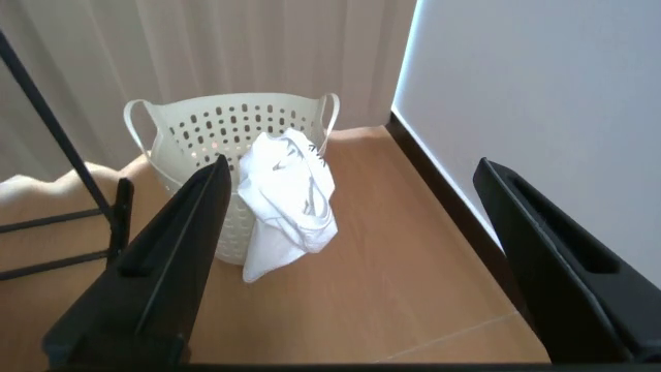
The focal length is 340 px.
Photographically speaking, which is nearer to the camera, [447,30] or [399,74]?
[447,30]

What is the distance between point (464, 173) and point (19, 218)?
1.34 meters

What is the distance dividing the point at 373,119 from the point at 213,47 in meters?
0.65

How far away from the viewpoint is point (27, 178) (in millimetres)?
1042

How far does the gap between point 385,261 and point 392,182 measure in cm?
33.7

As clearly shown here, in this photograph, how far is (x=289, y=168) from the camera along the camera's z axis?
635 millimetres

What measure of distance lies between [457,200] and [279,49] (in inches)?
28.61

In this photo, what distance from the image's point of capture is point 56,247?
898 millimetres

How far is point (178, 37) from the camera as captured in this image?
0.90m

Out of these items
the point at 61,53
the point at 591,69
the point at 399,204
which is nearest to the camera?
the point at 591,69

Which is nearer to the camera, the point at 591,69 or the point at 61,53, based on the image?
the point at 591,69

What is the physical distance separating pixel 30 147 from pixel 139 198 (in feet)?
1.06

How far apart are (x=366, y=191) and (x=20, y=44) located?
1.02 m

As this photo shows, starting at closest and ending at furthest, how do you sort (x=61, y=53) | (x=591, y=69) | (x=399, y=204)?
(x=591, y=69) → (x=61, y=53) → (x=399, y=204)

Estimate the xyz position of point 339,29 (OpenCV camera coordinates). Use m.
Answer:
(0.038, -0.490, 1.016)

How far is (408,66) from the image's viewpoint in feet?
3.84

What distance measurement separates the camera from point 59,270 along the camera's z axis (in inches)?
33.54

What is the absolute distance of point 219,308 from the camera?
80.6 cm

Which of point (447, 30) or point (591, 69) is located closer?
point (591, 69)

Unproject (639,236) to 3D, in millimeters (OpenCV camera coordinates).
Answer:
(551, 84, 572)

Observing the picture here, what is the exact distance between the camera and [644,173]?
0.55 meters

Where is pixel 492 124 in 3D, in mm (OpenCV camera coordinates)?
(431, -167, 858)

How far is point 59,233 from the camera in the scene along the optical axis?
935 mm
